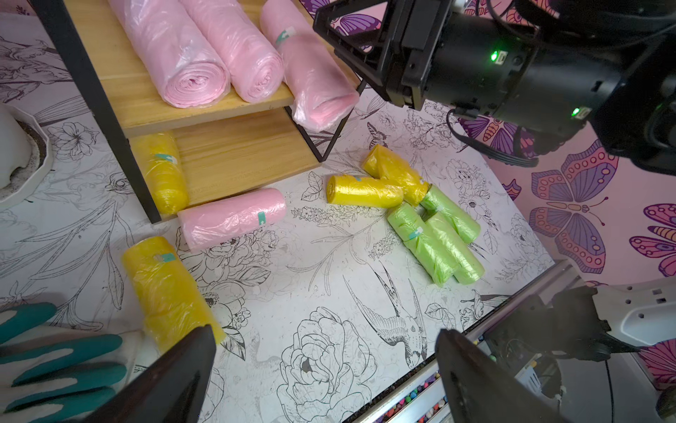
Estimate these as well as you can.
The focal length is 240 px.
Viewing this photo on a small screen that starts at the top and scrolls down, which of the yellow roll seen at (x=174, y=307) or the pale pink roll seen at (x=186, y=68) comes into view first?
the pale pink roll
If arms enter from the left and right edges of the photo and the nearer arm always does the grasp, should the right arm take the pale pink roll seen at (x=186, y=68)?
no
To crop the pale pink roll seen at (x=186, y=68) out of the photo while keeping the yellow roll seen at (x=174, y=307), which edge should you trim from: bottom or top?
top
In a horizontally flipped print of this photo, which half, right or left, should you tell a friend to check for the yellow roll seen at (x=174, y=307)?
right
